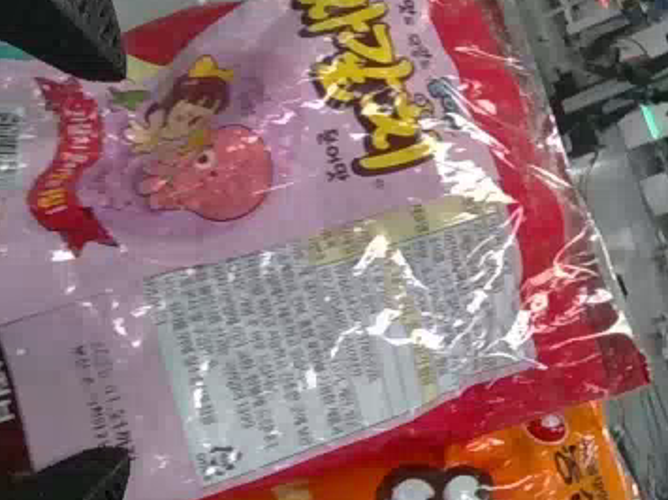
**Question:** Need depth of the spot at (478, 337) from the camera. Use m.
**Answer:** 0.213 meters

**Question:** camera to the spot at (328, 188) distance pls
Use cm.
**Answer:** 20.7 centimeters

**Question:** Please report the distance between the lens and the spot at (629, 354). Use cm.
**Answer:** 21.9 centimeters

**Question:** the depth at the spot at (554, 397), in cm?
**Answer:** 21.9 centimeters

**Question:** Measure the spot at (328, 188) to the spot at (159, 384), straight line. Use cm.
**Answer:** 6.8 centimeters

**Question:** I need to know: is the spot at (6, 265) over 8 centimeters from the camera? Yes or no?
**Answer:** yes

